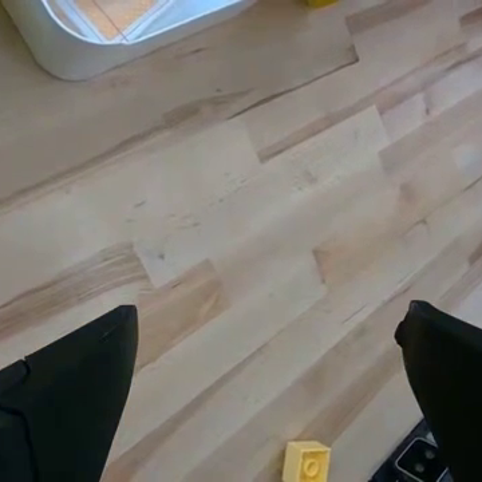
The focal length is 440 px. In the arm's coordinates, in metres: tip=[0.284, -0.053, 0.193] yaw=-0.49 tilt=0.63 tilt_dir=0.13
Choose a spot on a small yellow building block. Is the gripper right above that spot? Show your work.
Small yellow building block: at (308, 454)
Going straight down, the gripper lands at: (89, 274)
Error right in the picture ≈ 0.169 m
Error up in the picture ≈ -0.153 m
Picture right, in the arm's axes = (cos(yaw), sin(yaw)) = (cos(-0.49), sin(-0.49)) = (0.882, -0.471)
Picture up, in the arm's axes = (-sin(yaw), cos(yaw)) = (0.471, 0.882)
Move = error right * picture right + error up * picture up = 0.169 * (0.882, -0.471) + (-0.153) * (0.471, 0.882) = (0.077, -0.215) m
Goal = tip + move = (0.284, -0.053) + (0.077, -0.215) = (0.361, -0.268) m
Length of the move = sqrt(0.077^2 + (-0.215)^2) = 0.228 m
Lined up (within 0.02 m)? 0.228 >= 0.02, so no
